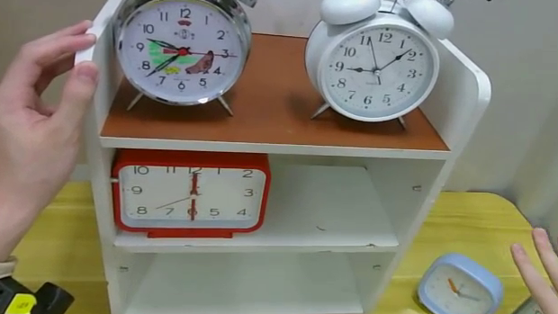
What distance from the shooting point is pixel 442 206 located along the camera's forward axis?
31.42 inches

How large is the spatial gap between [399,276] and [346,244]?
10.69 inches

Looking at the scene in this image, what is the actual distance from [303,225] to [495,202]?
1.659 ft

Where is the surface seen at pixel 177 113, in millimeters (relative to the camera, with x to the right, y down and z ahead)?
(-87, -42, 367)

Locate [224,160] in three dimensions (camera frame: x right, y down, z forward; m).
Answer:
(-0.050, 0.003, 0.401)

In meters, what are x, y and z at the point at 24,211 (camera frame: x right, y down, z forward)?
(-0.169, 0.040, 0.291)

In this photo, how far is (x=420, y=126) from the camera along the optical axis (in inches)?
16.11

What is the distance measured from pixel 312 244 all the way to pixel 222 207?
0.348 ft

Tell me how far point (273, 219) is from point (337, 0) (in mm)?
274

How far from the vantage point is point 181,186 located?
1.375ft

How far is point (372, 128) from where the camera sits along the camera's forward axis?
1.293ft

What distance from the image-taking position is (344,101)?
37.9cm

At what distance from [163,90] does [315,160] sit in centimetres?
27.5

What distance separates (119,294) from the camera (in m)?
0.494

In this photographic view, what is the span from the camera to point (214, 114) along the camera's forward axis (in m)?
0.372

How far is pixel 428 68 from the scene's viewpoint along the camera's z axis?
364 millimetres

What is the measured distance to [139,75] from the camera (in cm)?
33.7
